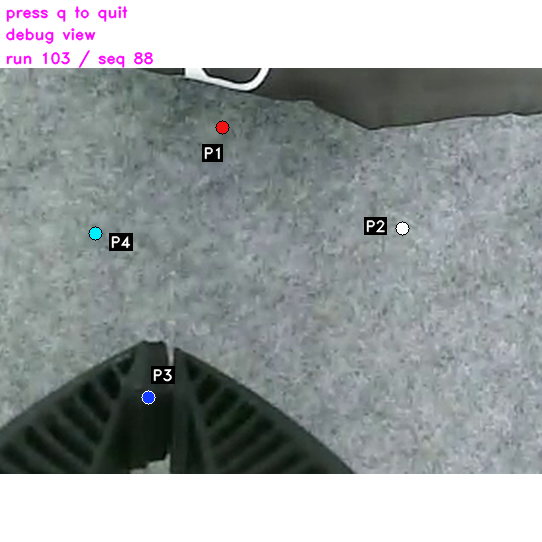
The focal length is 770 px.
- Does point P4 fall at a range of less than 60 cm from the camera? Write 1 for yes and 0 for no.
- 1
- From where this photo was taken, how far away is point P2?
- 27.4 cm
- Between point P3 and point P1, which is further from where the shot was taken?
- point P1
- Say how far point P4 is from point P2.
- 10.6 cm
